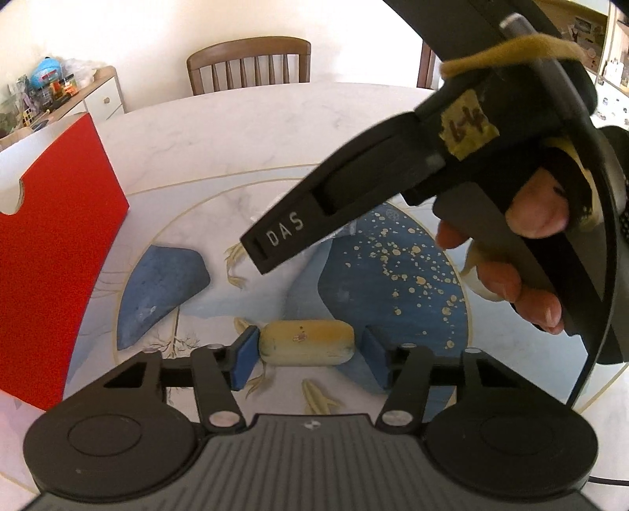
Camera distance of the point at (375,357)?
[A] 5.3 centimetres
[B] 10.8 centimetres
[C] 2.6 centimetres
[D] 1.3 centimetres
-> [B] 10.8 centimetres
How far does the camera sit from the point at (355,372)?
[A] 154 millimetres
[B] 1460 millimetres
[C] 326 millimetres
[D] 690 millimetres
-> [A] 154 millimetres
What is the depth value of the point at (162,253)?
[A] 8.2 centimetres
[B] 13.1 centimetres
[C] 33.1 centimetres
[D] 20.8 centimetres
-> [D] 20.8 centimetres
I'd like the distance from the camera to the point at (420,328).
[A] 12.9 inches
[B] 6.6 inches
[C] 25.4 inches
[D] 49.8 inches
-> [B] 6.6 inches
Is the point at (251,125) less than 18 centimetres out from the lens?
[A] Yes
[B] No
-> [B] No
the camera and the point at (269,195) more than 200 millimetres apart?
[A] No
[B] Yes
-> [B] Yes
